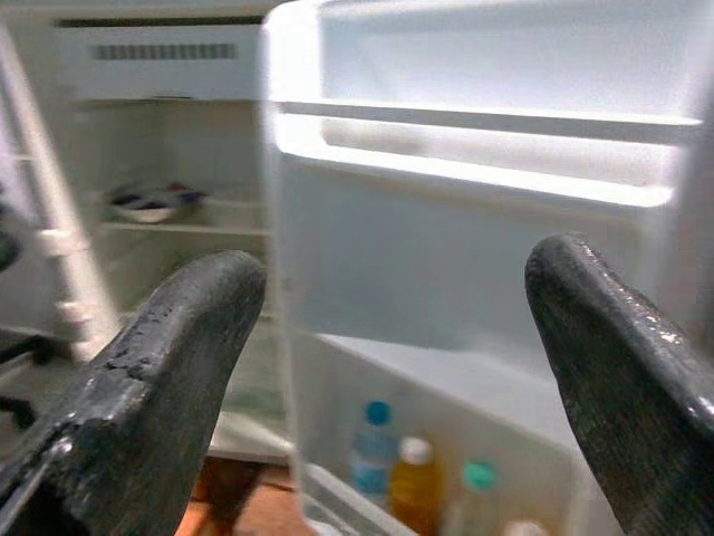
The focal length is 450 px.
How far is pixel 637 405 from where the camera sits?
0.065 metres

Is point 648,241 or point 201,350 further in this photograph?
point 648,241

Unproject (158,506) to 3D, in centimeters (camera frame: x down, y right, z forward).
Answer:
(3.5, -2.8, 6.4)

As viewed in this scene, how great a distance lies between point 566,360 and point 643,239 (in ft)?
0.829

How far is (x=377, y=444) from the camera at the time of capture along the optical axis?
563 millimetres

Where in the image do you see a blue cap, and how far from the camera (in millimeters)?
(378,413), 555 millimeters

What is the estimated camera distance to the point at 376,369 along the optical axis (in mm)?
481

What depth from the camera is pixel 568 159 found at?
0.304 m

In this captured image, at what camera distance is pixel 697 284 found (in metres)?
0.266

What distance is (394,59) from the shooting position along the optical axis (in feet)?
1.370

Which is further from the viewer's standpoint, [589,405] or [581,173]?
[581,173]

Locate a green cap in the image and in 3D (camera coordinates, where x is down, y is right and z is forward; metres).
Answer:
(476,477), at (0.230, 0.130, 0.478)

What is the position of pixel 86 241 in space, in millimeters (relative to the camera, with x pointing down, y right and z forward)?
(-33, -457, 762)

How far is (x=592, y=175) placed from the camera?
298mm

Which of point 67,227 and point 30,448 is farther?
point 67,227

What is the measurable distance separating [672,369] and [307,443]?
61.0 centimetres

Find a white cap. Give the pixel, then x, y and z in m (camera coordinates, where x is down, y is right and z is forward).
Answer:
[415, 450], at (0.219, 0.070, 0.520)

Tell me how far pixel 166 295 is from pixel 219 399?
2.3 centimetres

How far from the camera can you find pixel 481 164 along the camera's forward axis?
1.122ft

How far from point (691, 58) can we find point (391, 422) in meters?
0.459
